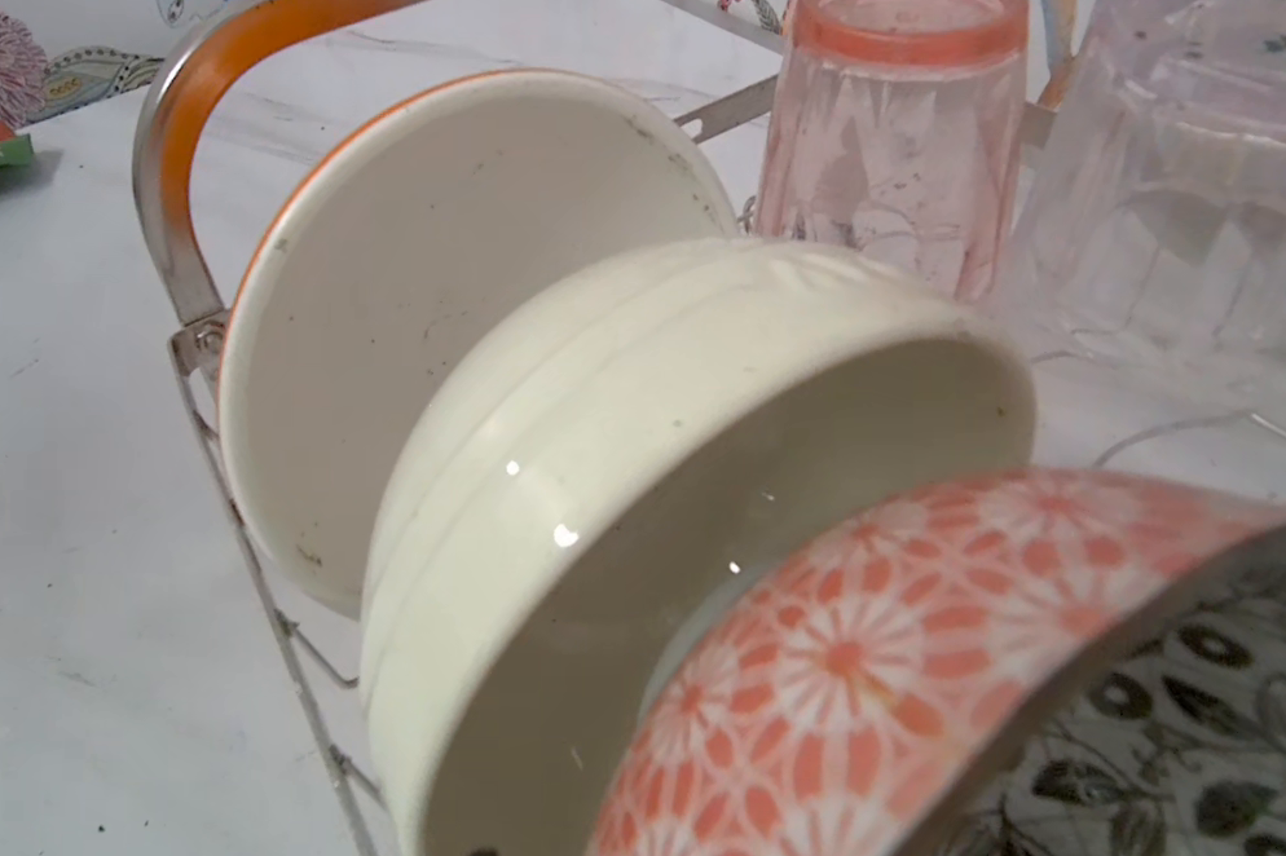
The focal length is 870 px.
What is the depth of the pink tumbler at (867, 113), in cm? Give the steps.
True size ≈ 6.0 cm
Edge pixels: (777, 97), (1017, 142)
Apparent size = √((1017 - 777)² + (142 - 97)²) = 244 px
Distance = focal length × true size / apparent size = 870 × 6.0 / 244 = 21.4 cm
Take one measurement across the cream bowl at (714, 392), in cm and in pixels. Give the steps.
True size ≈ 8.7 cm
Edge pixels: (377, 766), (886, 269)
Apparent size = √((886 - 377)² + (766 - 269)²) = 711 px
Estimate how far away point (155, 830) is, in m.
0.23
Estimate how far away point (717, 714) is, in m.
0.08
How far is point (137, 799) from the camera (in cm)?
23.2
